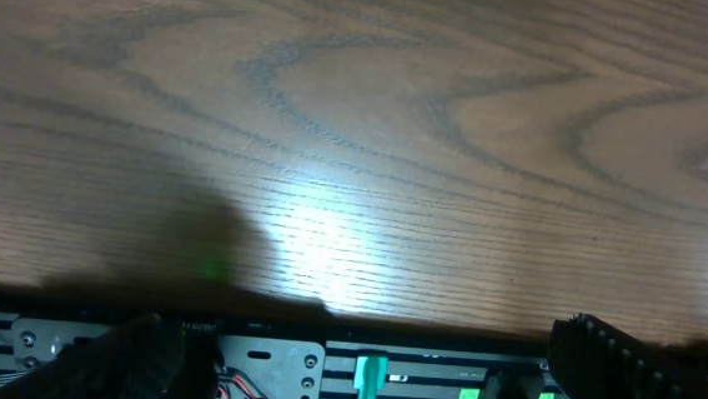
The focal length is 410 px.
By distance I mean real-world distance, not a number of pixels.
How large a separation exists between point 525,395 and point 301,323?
0.582 ft

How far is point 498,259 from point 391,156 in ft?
0.371

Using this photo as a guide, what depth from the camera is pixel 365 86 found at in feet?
0.821

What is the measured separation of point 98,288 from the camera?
288mm

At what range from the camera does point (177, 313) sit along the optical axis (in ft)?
0.955

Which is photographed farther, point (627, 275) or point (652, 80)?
point (627, 275)

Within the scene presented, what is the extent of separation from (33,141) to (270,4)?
6.62 inches

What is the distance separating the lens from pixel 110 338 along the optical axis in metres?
0.080

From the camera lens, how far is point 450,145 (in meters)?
0.265

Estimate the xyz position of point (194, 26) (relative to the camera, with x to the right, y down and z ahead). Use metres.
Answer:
(-0.092, -0.099, 0.235)

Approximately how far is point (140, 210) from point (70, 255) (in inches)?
2.36

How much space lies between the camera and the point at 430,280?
299 mm

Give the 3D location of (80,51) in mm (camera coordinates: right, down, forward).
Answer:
(-158, -85, 237)

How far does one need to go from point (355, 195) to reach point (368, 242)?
36 millimetres

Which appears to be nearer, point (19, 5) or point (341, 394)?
point (19, 5)

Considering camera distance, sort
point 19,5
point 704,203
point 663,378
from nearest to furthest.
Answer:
point 663,378
point 19,5
point 704,203

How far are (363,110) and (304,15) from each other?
6.5 cm

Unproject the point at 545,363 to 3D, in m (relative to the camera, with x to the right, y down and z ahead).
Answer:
(0.148, 0.127, 0.308)

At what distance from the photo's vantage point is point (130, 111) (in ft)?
0.817

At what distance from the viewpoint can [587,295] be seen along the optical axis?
310 mm

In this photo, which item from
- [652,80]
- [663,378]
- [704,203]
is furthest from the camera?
[704,203]

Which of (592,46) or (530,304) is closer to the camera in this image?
(592,46)

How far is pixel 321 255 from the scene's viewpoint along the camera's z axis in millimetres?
288
